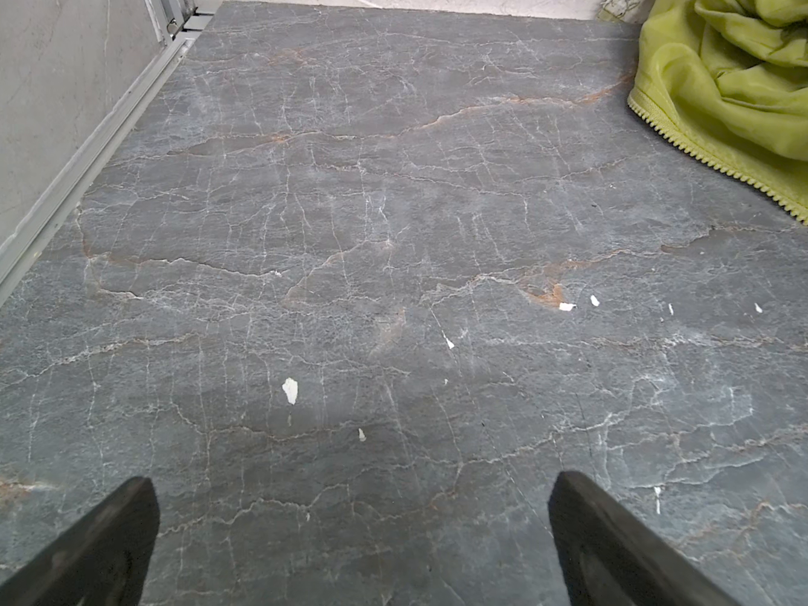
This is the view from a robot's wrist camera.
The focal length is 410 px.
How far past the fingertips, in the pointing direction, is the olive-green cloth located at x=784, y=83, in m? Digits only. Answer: 0.189
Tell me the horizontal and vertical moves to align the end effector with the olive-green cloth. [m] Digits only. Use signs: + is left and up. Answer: [-0.250, +0.076]
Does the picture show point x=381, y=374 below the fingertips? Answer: no
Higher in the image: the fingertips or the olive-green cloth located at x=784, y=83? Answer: the olive-green cloth located at x=784, y=83
